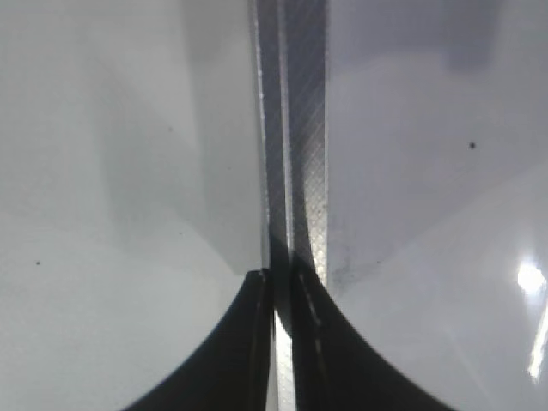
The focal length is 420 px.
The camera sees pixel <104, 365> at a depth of 134 mm.
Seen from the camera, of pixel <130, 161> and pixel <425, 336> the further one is pixel <425, 336>.
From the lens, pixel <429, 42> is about 100 mm away.
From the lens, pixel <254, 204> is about 115 mm away.
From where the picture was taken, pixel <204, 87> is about 101 mm away.
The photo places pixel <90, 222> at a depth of 113 mm.
